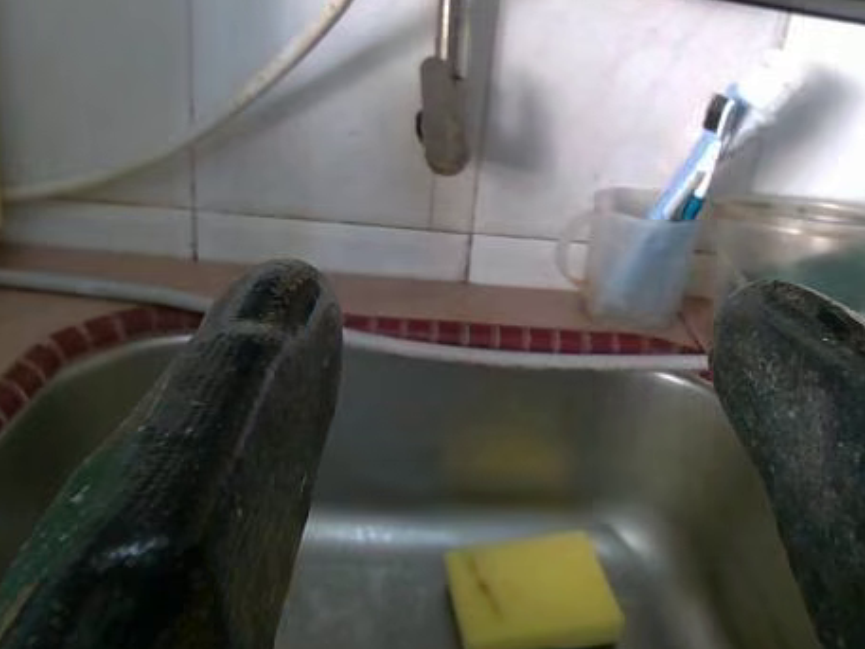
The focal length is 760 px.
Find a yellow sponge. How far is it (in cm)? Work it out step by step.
Location: (532, 596)
Edge pixels: (451, 609), (613, 586)
Apparent size = √((613 − 451)² + (609 − 586)²) = 164 px
True size ≈ 10.0 cm
Depth = focal length × true size ÷ apparent size = 760 × 10.0 ÷ 164 = 46.3 cm
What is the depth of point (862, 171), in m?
0.52
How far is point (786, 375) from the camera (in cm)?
8.6
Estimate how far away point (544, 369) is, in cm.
46.7
